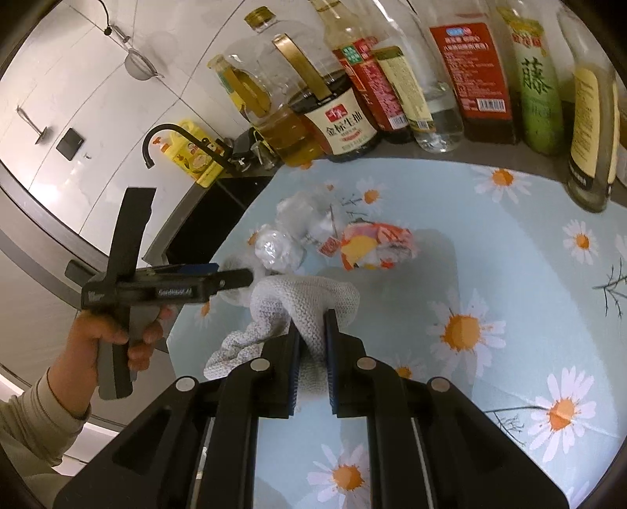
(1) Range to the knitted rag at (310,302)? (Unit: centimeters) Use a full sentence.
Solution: The range from the camera to the knitted rag at (310,302) is 11 centimeters.
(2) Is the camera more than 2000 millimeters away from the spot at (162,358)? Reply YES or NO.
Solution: NO
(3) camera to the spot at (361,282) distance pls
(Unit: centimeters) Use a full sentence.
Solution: The range from the camera to the spot at (361,282) is 21 centimeters.
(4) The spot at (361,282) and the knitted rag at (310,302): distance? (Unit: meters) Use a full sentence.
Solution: The segment joining the spot at (361,282) and the knitted rag at (310,302) has a length of 0.11 meters.
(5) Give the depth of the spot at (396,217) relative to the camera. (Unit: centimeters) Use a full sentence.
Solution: The spot at (396,217) has a depth from the camera of 23 centimeters.
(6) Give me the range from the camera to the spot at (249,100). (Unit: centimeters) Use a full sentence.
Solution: The depth of the spot at (249,100) is 30 centimeters.
